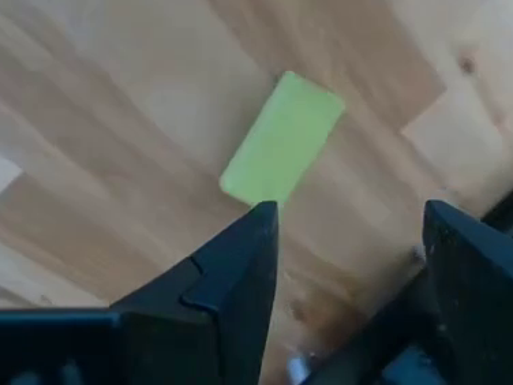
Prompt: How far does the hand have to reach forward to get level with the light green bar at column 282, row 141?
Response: Around 3.6in

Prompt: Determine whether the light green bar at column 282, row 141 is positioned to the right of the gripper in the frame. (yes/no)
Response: No

